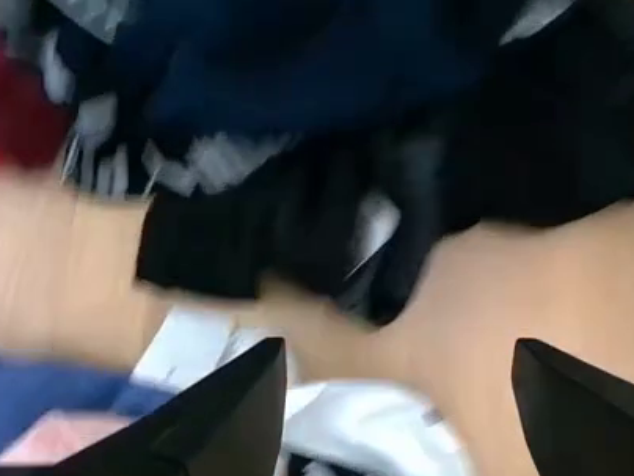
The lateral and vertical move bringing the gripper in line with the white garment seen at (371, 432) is 0 centimetres to the left and 10 centimetres down.
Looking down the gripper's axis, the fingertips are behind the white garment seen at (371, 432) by 12 centimetres.
